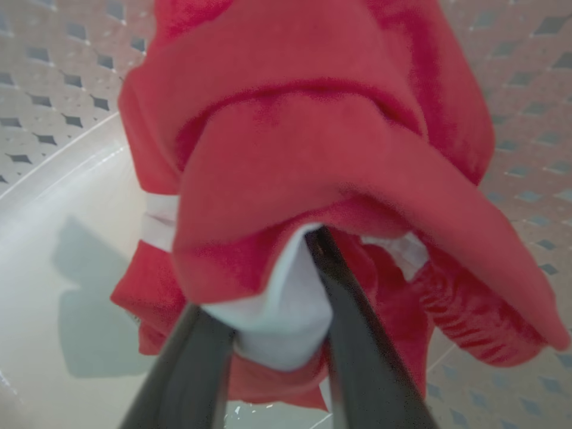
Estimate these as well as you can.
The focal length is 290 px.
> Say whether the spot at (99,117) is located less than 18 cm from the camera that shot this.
yep
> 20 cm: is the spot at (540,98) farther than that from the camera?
nope
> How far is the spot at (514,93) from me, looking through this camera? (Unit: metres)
0.108 m
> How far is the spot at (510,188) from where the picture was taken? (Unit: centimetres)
13.3 cm
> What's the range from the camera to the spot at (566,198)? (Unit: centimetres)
11.7 cm
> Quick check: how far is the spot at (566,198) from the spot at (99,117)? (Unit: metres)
0.184 m
